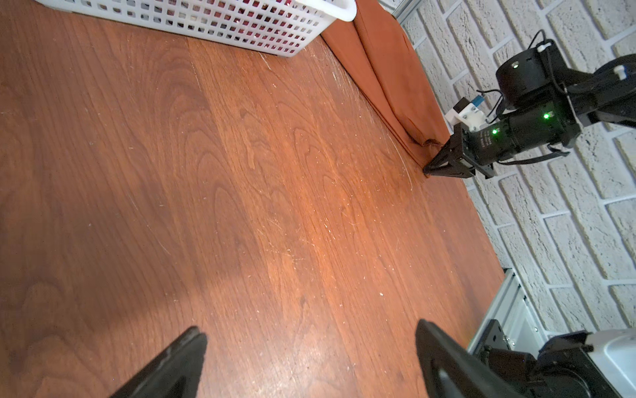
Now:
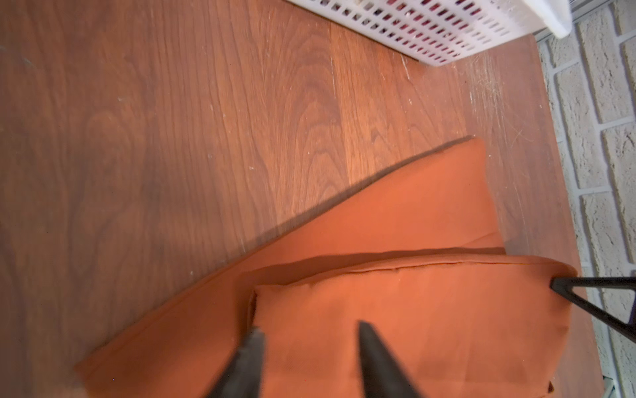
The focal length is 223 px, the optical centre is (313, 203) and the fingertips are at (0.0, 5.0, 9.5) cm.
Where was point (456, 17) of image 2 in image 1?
[271, 18]
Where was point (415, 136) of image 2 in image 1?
[283, 110]
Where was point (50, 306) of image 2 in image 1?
out of view
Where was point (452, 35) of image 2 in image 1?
[281, 31]
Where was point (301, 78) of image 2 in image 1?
[166, 80]
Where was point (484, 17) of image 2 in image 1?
[291, 15]
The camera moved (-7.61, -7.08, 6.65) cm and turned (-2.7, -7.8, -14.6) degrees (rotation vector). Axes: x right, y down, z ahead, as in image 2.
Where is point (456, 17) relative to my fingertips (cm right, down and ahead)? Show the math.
Same point in image 1: (271, 18)
Lens distortion: small
With the camera's turn undone = (271, 18) rotated by (2.7, 7.8, 14.6) degrees = (351, -1)
Shift in x = 351 − 456 = -105 px
Pixels from centre = 351 − 313 = 38 px
Depth = (focal length × move right − pixels from centre × move ahead) / shift = (223 × (-7.61) − 38 × 6.65) / (-105) = (-1697.03 − 252.7) / (-105) = -1949.73 / (-105) = 18.6 cm
Right of the camera ≈ 12.0 cm
Down from the camera ≈ -14.6 cm
Offset = (right, down, depth) − fingertips = (12.0, -14.6, 18.6) − (0.0, 5.0, 9.5) = (12.0, -19.6, 9.1) cm
Would closing now pinch that exact spot? no
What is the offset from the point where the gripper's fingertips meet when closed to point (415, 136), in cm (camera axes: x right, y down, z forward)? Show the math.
Same point in image 1: (283, 110)
Lens distortion: small
With the camera's turn undone = (283, 110) rotated by (2.7, 7.8, 14.6) degrees = (339, 97)
Shift in x = 339 − 415 = -76 px
Pixels from centre = 339 − 313 = 26 px
Depth = (focal length × move right − pixels from centre × move ahead) / shift = (223 × (-7.61) − 26 × 6.65) / (-76) = (-1697.03 − 172.9) / (-76) = -1869.93 / (-76) = 24.6 cm
Right of the camera ≈ 11.3 cm
Down from the camera ≈ -7.0 cm
Offset = (right, down, depth) − fingertips = (11.3, -7.0, 24.6) − (0.0, 5.0, 9.5) = (11.3, -12.0, 15.1) cm
Would closing now pinch that exact spot? no
